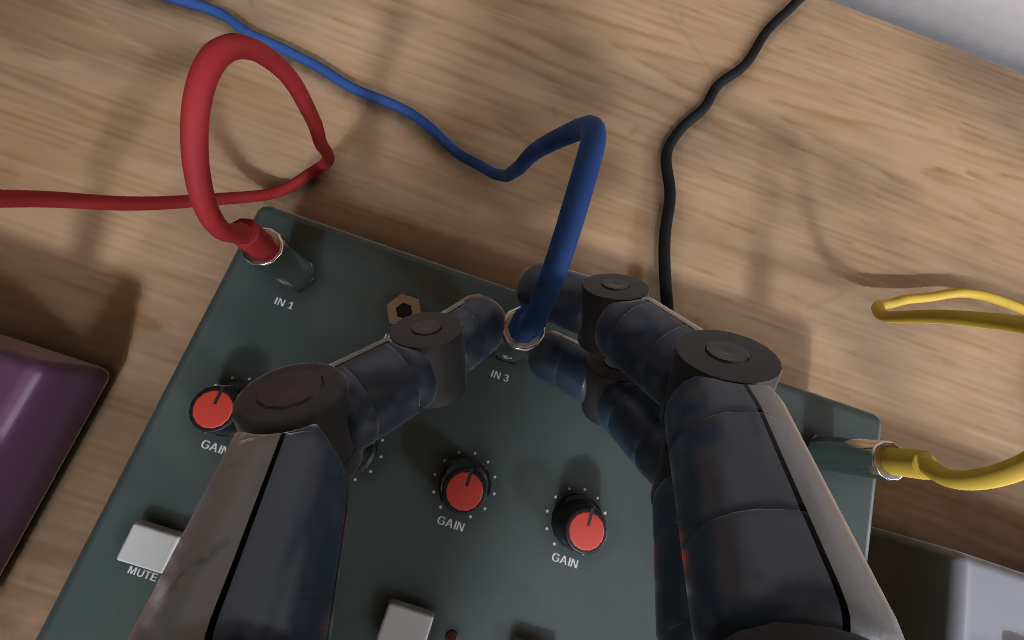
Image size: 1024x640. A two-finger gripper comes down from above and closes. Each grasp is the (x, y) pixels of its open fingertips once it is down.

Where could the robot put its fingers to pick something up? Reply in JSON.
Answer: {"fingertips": [[503, 192], [614, 199]]}

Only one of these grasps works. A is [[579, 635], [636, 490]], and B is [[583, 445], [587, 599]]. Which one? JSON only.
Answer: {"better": "B", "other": "slips"}

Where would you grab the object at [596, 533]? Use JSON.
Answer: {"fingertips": [[538, 563], [609, 478]]}

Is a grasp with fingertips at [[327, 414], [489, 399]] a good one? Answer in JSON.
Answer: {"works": false, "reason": "misses"}

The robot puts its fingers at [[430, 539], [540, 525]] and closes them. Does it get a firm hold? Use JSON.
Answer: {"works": false, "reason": "slips"}

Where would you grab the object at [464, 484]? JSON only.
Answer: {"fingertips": [[408, 485], [517, 479]]}

